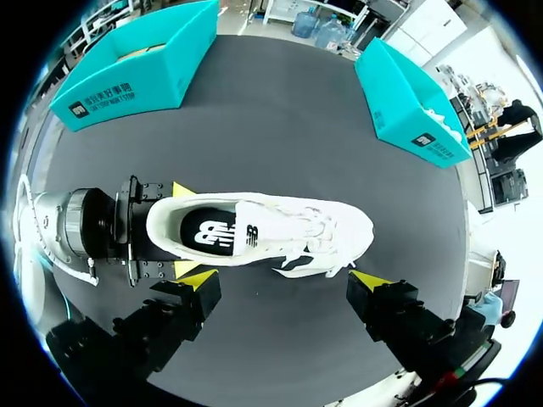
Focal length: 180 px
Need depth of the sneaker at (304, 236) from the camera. Roughly 18.2 cm from the viewpoint.
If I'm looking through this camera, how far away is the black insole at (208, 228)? Somewhere near 20.1 cm.
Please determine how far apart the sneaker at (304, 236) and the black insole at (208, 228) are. I get 11.4 cm.
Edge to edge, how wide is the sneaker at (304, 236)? 6.4 cm, roughly.
